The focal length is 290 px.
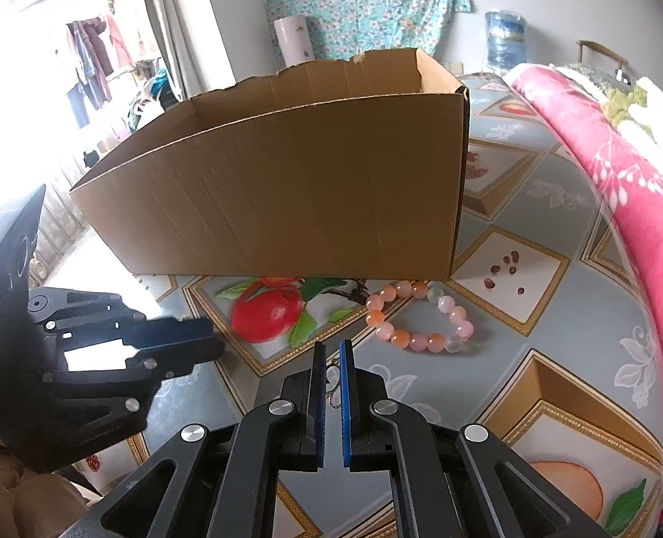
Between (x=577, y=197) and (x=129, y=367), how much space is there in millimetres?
326

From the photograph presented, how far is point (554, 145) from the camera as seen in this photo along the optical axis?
0.734ft

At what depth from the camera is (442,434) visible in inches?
2.65

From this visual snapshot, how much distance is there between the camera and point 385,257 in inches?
6.32

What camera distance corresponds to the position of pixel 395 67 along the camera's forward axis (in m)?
0.240

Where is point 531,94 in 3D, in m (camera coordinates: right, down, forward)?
(0.390, -0.353, 0.389)

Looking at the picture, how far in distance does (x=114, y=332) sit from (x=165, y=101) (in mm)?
2006

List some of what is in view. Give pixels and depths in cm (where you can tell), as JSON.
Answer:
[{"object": "pink bead bracelet", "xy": [418, 343]}, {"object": "open cardboard box", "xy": [306, 184], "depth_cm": 13.0}, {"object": "pink blanket", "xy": [633, 184]}]

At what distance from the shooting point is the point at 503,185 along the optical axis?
0.680 ft

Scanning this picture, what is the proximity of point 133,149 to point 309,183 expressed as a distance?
239mm

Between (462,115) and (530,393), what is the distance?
12.7 centimetres

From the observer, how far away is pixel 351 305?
168 mm

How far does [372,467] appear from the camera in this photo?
6.4 centimetres

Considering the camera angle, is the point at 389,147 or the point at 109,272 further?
the point at 109,272

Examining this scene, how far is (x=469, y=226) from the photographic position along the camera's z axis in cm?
19.0

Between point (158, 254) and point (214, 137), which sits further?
point (158, 254)

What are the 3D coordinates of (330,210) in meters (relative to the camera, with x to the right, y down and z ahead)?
(-0.001, -0.029, 0.141)

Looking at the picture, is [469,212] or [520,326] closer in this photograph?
[520,326]
